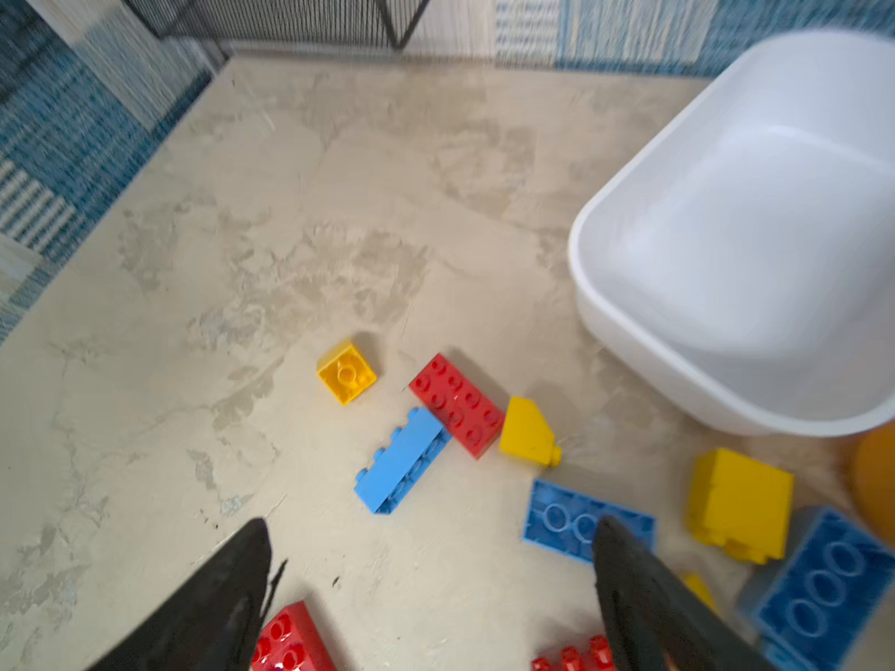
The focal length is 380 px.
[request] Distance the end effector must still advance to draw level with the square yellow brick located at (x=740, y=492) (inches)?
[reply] ~2.8 inches
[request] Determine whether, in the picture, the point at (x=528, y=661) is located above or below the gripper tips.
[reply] below
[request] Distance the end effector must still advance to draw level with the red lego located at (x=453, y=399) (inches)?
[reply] ~5.6 inches
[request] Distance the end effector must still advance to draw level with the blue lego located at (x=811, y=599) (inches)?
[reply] ~1.6 inches
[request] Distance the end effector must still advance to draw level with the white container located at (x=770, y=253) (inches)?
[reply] ~7.4 inches
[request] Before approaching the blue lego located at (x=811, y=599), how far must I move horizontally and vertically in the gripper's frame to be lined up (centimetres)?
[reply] right 18.0 centimetres / down 9.6 centimetres
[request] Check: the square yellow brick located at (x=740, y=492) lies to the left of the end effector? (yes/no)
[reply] no
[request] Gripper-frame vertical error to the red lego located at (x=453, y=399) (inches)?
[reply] down 2.5 inches
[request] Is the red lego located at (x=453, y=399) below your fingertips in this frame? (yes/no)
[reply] no
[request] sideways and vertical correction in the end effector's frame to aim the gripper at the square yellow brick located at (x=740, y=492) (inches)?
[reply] right 6.2 inches / down 2.5 inches
